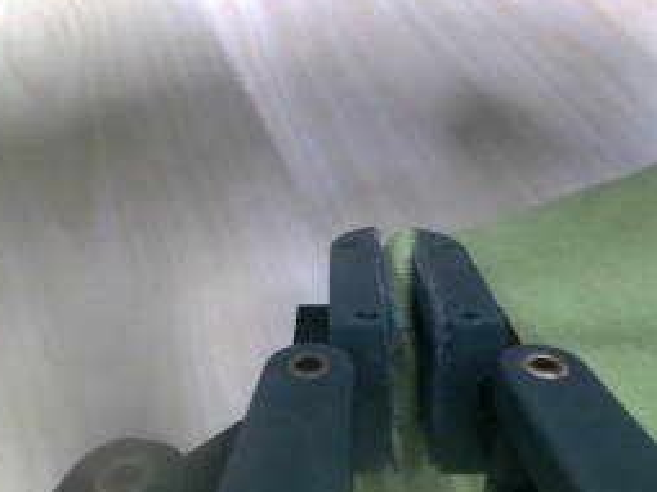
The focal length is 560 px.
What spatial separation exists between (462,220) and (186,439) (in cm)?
8.8

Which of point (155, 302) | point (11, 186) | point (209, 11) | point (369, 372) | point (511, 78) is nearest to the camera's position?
point (369, 372)

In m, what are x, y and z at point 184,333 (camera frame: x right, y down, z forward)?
(-0.034, 0.021, 0.135)

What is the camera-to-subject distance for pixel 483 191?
6.18 inches

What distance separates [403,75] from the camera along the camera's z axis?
186 mm

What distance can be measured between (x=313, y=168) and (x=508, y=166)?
0.057 m

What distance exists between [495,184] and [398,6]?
0.298 ft

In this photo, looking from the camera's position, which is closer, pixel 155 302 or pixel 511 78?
pixel 155 302

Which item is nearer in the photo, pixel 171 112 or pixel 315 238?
pixel 315 238

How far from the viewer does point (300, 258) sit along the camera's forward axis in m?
0.146

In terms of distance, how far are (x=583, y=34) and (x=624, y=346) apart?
143 mm

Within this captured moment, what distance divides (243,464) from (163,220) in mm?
111

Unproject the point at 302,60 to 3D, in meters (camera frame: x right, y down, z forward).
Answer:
(-0.009, -0.064, 0.192)

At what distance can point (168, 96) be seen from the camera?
18.2 centimetres

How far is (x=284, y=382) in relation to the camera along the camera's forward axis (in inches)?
2.58

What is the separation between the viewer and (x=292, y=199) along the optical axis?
15.7cm

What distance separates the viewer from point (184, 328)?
0.444 feet

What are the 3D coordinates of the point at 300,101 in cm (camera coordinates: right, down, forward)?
(-0.9, -4.6, 18.0)

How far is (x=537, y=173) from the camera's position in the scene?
0.160m

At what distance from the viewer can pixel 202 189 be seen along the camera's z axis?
6.30 inches

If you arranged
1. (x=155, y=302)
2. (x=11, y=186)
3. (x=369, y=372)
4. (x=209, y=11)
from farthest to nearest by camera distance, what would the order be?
(x=209, y=11), (x=11, y=186), (x=155, y=302), (x=369, y=372)

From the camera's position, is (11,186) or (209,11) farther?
(209,11)

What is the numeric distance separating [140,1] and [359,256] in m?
0.171
